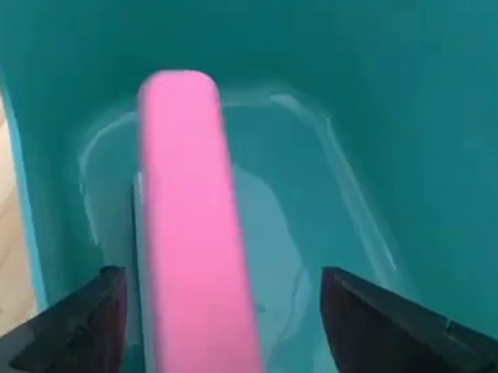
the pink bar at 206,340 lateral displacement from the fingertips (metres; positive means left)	0.005
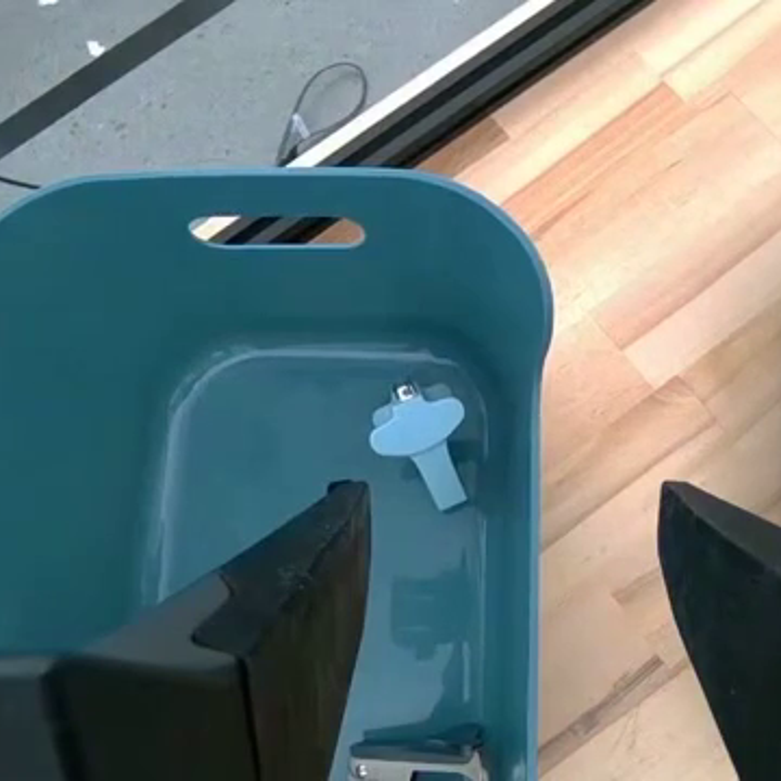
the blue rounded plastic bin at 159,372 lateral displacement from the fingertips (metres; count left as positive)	0.140
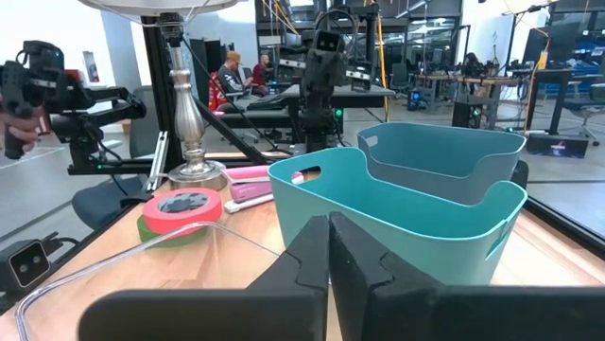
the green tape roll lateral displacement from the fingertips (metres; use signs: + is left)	0.183
